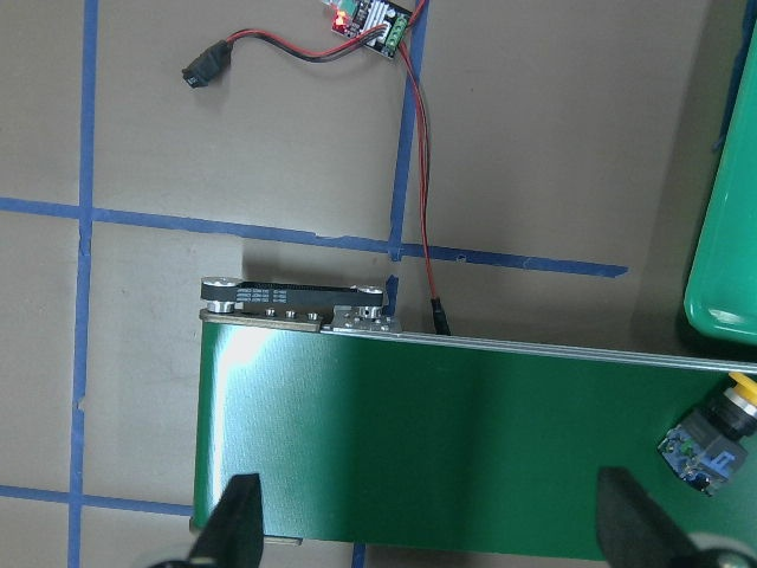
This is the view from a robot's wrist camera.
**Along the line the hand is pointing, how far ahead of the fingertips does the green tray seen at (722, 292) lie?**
It's 27.7 cm.

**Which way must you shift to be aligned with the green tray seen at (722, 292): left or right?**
Right for the green tray seen at (722, 292).

